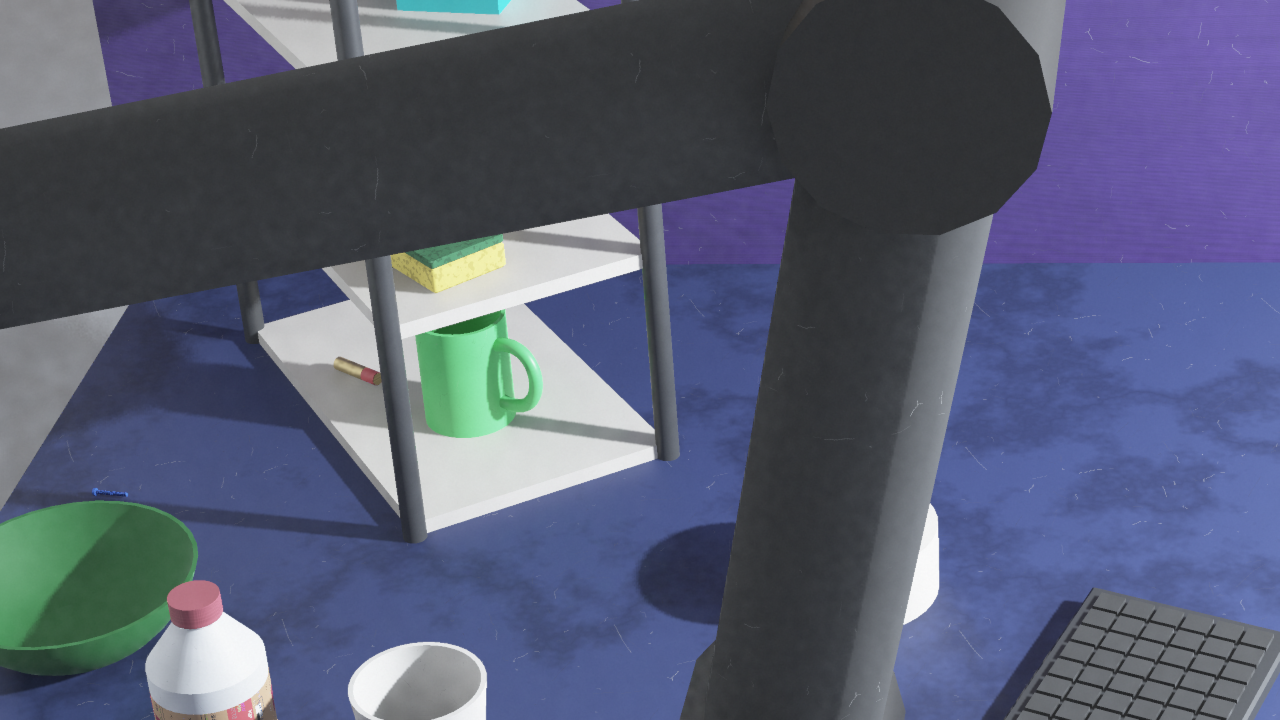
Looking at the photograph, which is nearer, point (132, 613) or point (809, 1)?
point (809, 1)

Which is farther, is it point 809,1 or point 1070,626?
point 1070,626

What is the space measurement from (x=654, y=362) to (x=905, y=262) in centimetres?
78.8

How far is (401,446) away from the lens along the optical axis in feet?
5.664

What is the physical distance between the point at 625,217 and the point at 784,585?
1009 millimetres

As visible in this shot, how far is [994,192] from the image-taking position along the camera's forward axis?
0.973m

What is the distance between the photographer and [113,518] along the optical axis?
1740mm

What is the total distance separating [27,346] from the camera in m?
3.572

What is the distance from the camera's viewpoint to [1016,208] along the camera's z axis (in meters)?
2.039

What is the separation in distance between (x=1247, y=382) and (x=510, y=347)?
1.760 ft

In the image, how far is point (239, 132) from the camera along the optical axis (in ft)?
3.308

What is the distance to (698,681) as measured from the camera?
1225mm

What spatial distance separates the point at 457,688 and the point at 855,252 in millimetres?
568

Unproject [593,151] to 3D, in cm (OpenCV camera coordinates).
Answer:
(-1.8, -8.0, 99.2)

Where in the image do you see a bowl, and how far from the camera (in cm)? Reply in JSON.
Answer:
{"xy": [87, 583], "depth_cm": 173.4}

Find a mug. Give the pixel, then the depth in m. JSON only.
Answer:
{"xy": [473, 376], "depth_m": 1.837}

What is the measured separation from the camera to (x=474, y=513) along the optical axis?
5.860 feet

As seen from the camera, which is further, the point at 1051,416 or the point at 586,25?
the point at 1051,416

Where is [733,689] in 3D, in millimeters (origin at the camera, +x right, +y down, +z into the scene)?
(42, 147, 1147)
